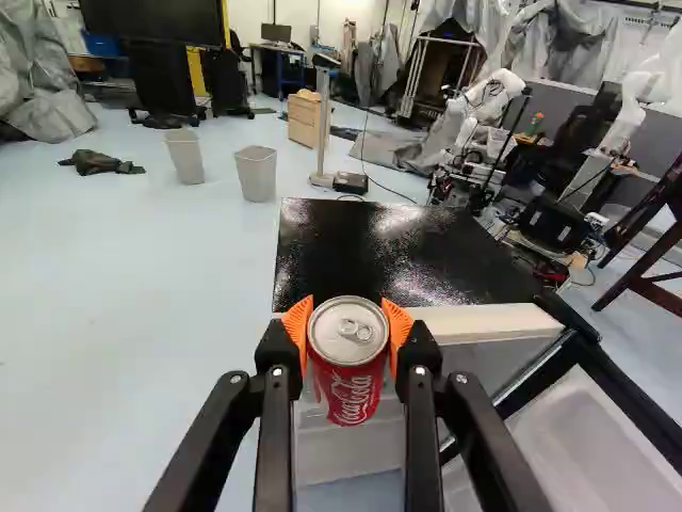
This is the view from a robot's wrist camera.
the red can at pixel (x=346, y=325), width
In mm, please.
48 mm
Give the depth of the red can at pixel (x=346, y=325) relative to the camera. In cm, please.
17.5 cm
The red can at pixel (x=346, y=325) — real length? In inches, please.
4.0 in
